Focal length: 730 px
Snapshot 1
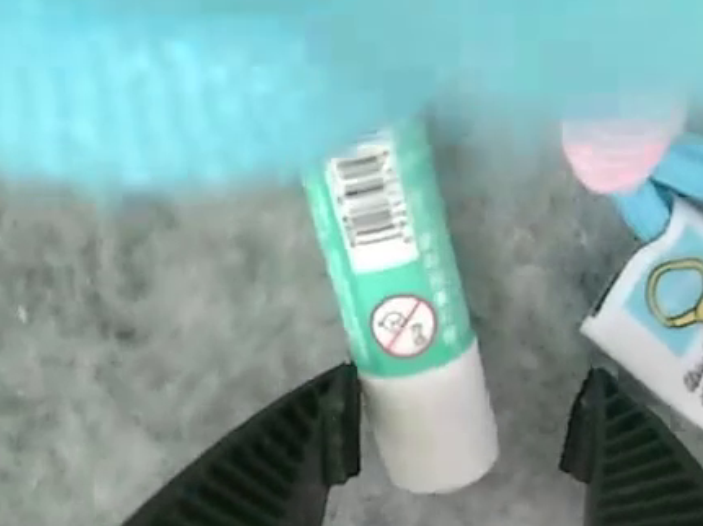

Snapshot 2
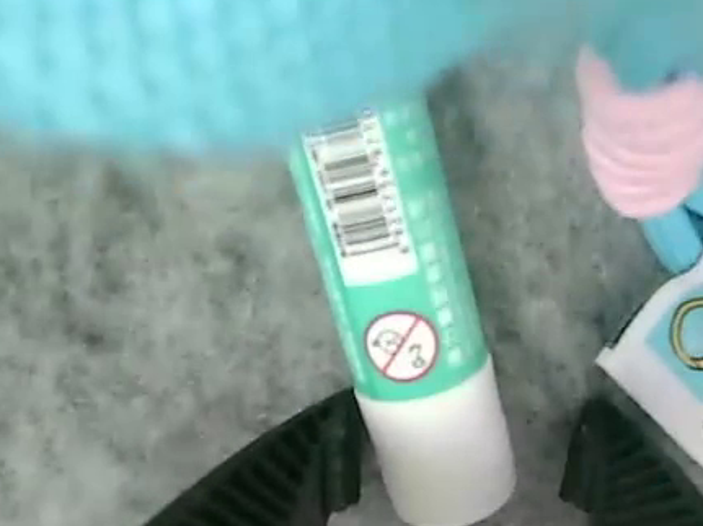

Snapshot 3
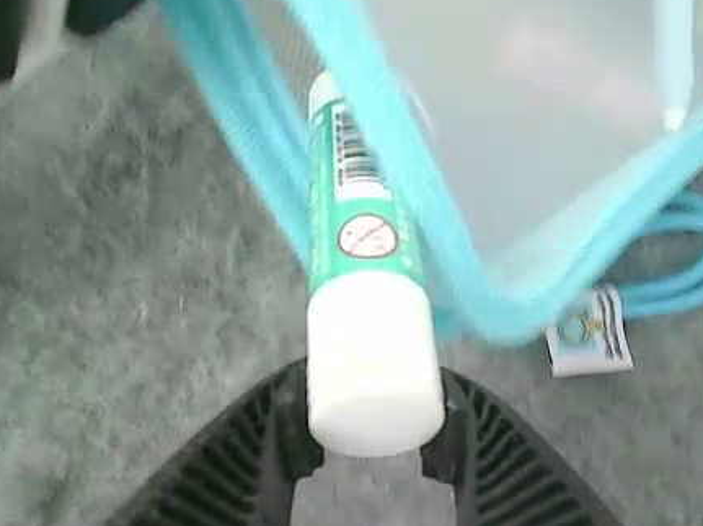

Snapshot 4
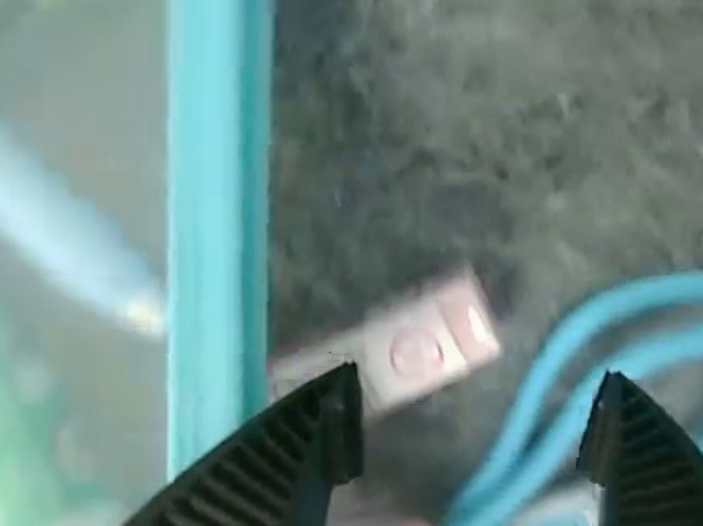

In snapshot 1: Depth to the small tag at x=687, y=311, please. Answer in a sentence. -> The distance between the camera and the small tag at x=687, y=311 comes out to 121 millimeters.
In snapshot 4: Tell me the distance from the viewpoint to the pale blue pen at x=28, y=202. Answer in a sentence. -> The range from the camera to the pale blue pen at x=28, y=202 is 164 millimeters.
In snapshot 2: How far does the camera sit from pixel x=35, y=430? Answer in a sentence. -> Relative to the camera, pixel x=35, y=430 sits at a depth of 122 millimeters.
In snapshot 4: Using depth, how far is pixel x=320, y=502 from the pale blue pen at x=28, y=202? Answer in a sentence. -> The vector from pixel x=320, y=502 to the pale blue pen at x=28, y=202 has a length of 95 millimeters.
